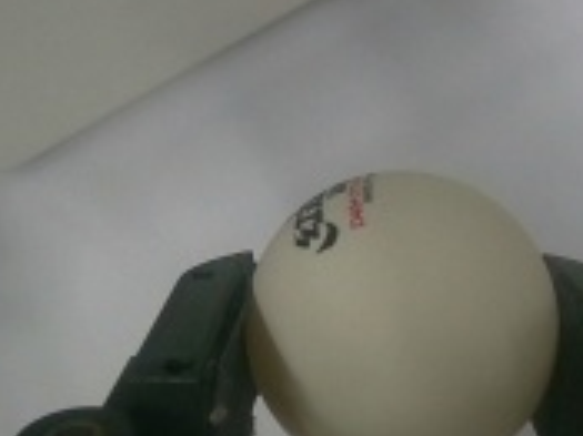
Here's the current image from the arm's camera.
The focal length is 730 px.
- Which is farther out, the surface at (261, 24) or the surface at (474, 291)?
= surface at (261, 24)
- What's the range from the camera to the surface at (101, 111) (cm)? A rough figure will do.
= 22
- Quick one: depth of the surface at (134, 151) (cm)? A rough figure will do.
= 23
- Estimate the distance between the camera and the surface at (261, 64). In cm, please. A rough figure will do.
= 24
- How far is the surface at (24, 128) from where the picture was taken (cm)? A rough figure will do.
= 20
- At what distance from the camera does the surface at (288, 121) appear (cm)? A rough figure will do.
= 23
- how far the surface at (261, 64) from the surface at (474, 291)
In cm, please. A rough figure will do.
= 18
